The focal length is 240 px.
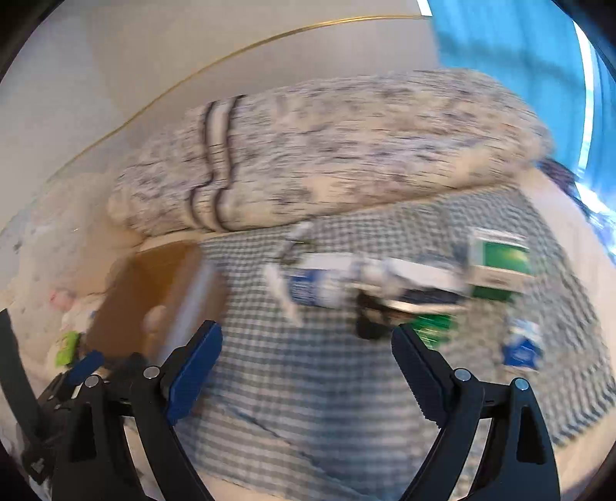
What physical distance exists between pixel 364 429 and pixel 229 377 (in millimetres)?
223

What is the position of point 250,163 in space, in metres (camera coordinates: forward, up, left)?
(0.721, 0.312, 0.189)

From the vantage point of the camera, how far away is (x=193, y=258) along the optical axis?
36.8 centimetres

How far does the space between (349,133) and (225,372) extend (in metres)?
0.66

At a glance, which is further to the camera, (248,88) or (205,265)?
(248,88)

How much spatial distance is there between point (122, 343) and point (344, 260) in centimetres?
49.0

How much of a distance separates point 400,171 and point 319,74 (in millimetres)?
871

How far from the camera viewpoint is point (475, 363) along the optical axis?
9.32 inches

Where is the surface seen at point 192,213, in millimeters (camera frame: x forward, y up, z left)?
(625, 134, 336)

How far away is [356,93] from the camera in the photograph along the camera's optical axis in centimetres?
61.7

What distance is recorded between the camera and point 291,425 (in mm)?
260

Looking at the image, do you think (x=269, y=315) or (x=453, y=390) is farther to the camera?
(x=269, y=315)

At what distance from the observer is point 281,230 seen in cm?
57.2

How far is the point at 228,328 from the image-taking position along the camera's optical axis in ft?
1.34

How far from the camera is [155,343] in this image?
248 millimetres

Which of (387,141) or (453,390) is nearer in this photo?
(453,390)

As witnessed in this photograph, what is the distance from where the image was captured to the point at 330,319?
0.37 meters
